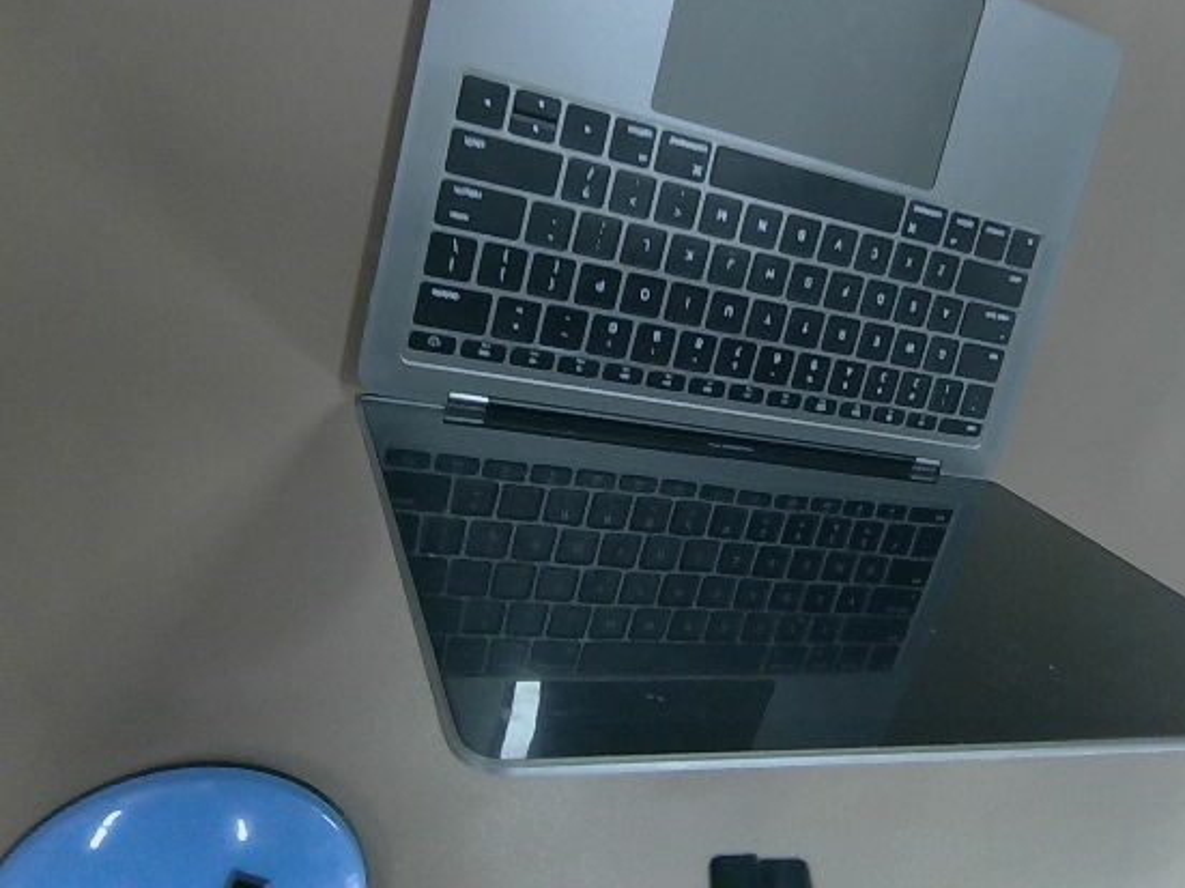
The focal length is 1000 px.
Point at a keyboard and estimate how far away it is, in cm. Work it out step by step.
Pixel: (609, 248)
Edge pixels: (700, 398), (751, 154)
Size in the image = sqrt((751 - 700)**2 + (398 - 154)**2) = 249 px
Actual size ~ 10.1 cm
Distance = focal length * actual size / size in the image = 1000 * 10.1 / 249 = 40.6 cm
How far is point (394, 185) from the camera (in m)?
0.346
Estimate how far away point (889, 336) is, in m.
0.445
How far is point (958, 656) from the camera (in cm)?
28.0
